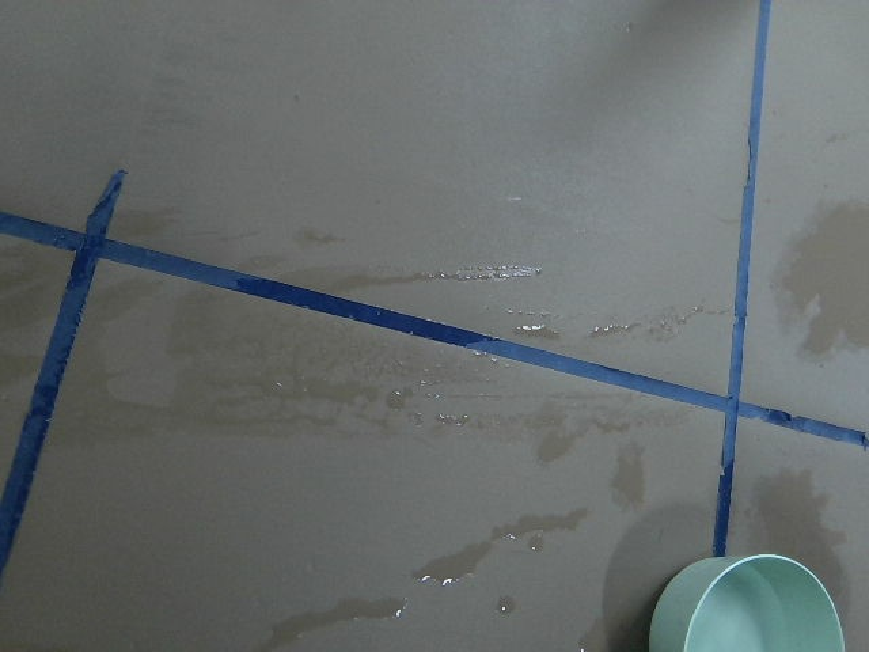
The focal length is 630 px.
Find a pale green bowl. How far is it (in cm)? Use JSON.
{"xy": [758, 603], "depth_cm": 39.6}
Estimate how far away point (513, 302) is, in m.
0.38
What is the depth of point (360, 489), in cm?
33.4
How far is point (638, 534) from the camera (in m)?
0.39
